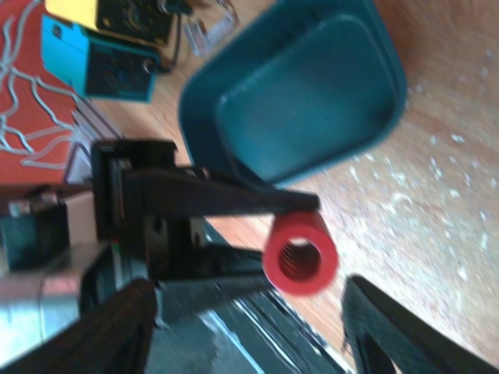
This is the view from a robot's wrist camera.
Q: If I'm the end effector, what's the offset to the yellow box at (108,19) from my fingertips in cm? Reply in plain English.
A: Should be 18.6 cm to the left, 8.9 cm up and 36.6 cm forward.
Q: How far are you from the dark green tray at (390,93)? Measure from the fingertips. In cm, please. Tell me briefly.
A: 27.0 cm away.
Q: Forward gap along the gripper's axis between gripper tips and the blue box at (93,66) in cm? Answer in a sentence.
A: That'd be 36.9 cm.
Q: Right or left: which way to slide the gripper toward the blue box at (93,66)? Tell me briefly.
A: Going by the photo, left.
